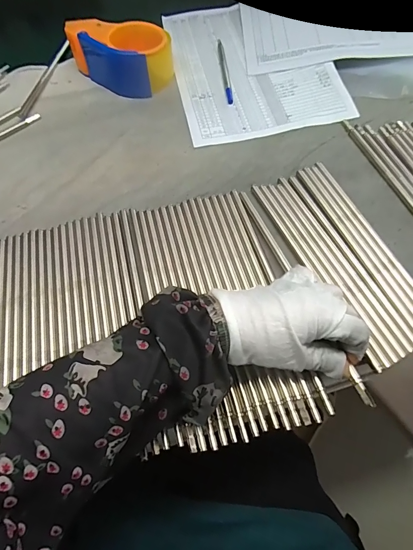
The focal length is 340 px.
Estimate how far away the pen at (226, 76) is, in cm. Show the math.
Opposite edges: (218, 39), (231, 104)
Physical size across the view ≈ 9.3 cm
Size in pixels = sqrt((231 - 218)^2 + (104 - 39)^2) = 66 px
Depth = focal length * physical size / size in pixels = 340 * 9.3 / 66 = 47.9 cm
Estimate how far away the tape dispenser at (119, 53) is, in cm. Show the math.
Opposite edges: (74, 58), (173, 58)
Physical size across the view ≈ 13.6 cm
Size in pixels = 173 - 74 = 99 px
Depth = focal length * physical size / size in pixels = 340 * 13.6 / 99 = 46.7 cm
